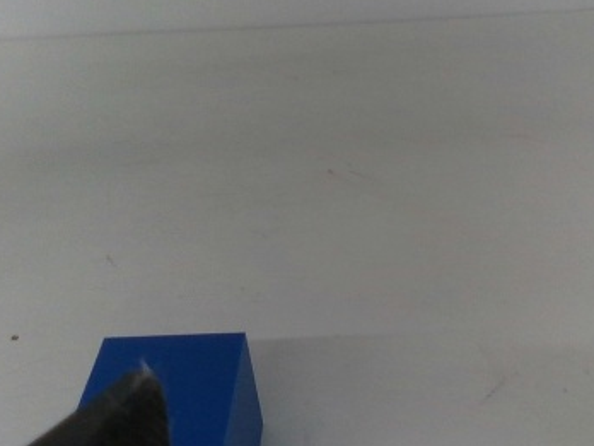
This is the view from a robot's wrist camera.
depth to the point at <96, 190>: 46.3 centimeters
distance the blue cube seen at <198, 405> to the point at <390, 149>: 25.1 centimeters
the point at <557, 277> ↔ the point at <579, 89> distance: 19.2 centimeters
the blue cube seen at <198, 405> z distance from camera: 25.9 centimeters
